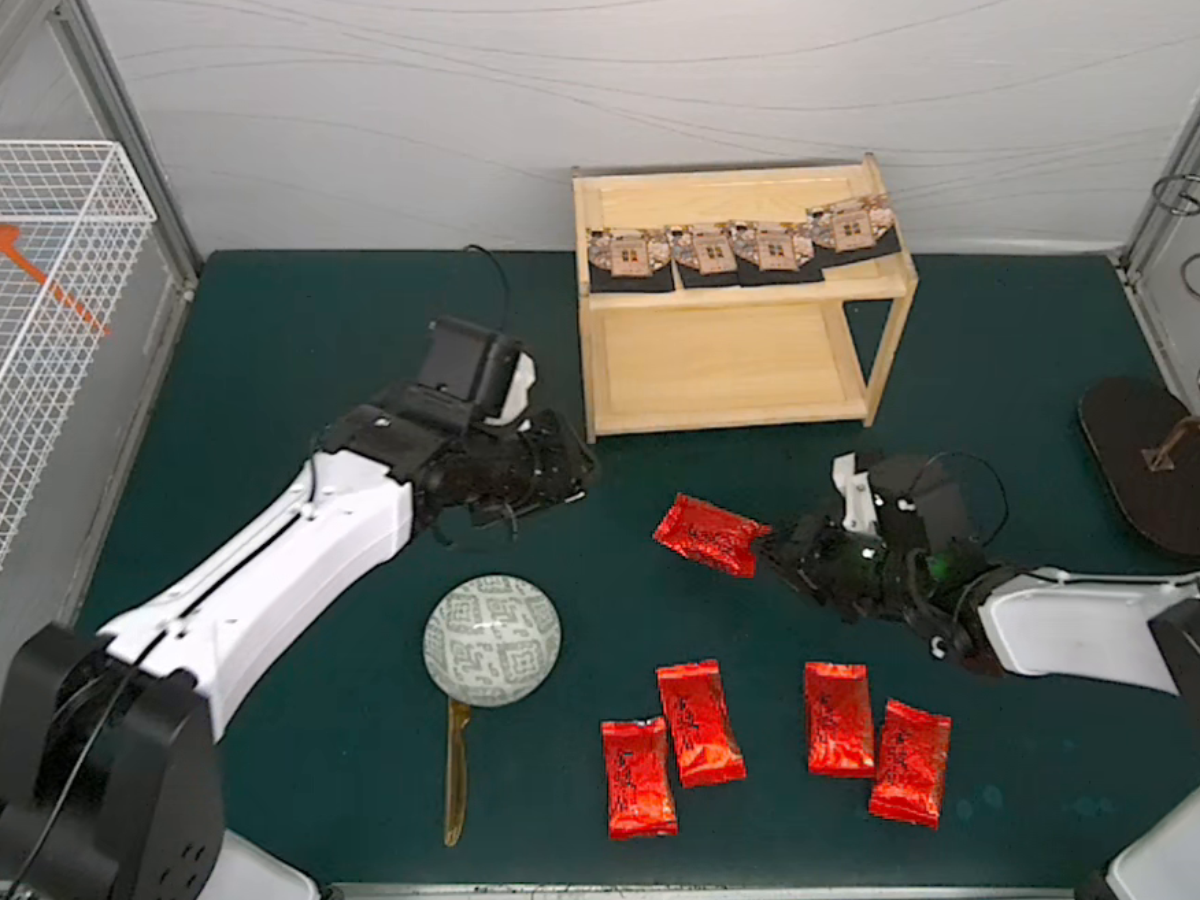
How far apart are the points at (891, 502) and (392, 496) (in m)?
0.374
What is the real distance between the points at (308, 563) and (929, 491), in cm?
44.2
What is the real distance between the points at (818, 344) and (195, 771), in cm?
84.0
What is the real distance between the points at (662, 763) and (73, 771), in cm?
50.9
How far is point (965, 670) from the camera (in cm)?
71.2
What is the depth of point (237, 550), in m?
0.519
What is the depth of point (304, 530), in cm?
54.0
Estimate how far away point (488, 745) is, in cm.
86.1
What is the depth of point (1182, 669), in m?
0.504
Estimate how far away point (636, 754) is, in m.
0.833
